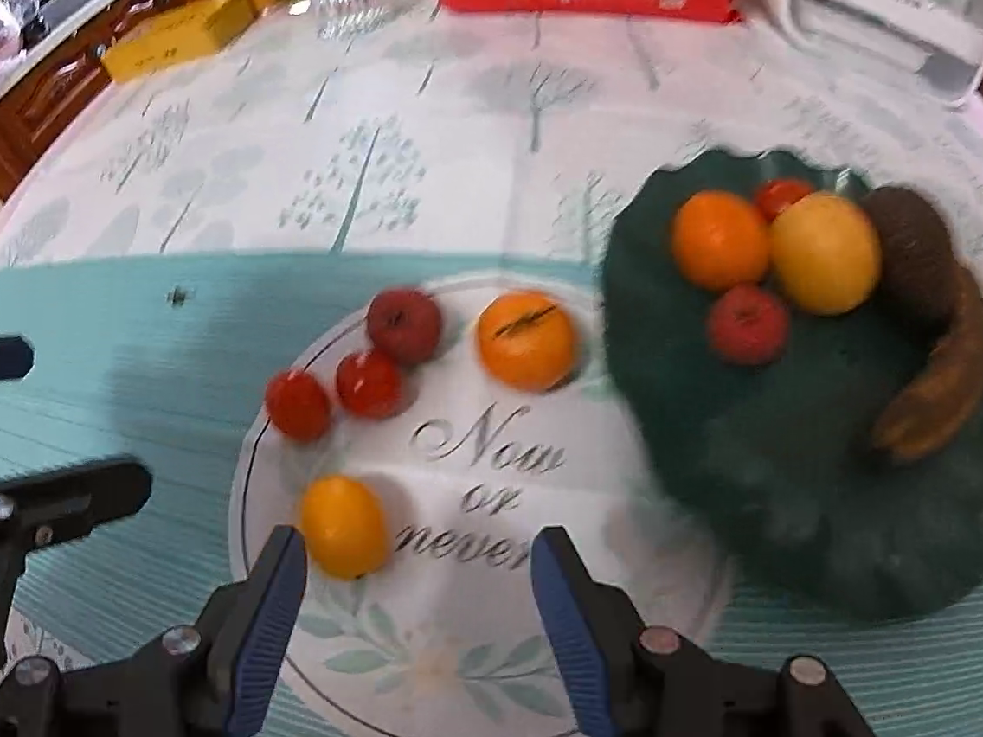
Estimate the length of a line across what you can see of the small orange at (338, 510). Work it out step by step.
Physical size ≈ 3.6 cm
Endpoints: (324, 476), (364, 575)
Apparent size = √((364 − 324)² + (575 − 476)²) = 107 px
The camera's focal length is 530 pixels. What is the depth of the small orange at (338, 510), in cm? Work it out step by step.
Distance = focal length × physical size / apparent size = 530 × 3.6 / 107 = 17.8 cm
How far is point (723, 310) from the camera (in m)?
0.179
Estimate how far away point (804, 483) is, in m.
0.162
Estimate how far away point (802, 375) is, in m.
0.181
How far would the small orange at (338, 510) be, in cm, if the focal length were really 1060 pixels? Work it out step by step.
Distance = focal length × physical size / apparent size = 1060 × 3.6 / 107 = 35.7 cm
